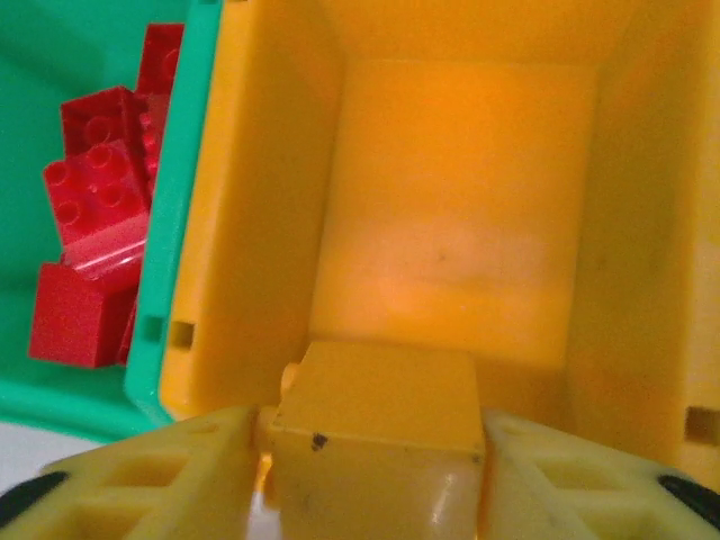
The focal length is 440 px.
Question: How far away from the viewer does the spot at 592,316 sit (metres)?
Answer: Somewhere near 0.139 m.

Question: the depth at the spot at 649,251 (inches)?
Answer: Estimated at 4.2 in.

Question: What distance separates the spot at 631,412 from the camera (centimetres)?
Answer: The spot at 631,412 sits about 10.3 cm away.

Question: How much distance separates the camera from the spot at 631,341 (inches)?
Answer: Estimated at 4.3 in.

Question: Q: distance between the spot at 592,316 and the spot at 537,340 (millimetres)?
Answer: They're about 26 mm apart.

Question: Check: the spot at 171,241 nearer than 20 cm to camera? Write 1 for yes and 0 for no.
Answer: 1

